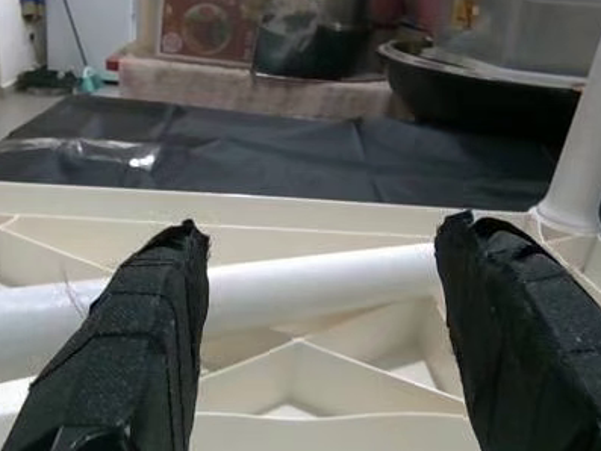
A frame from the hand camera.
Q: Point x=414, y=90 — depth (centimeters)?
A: Approximately 87.3 centimeters
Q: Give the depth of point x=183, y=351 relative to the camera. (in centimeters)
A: Approximately 8.2 centimeters
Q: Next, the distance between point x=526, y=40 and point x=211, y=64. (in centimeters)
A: Approximately 56.8 centimeters
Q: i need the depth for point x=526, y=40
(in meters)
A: Approximately 0.748 meters
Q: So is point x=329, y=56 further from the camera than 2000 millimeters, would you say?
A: No
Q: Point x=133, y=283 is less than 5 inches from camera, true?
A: Yes
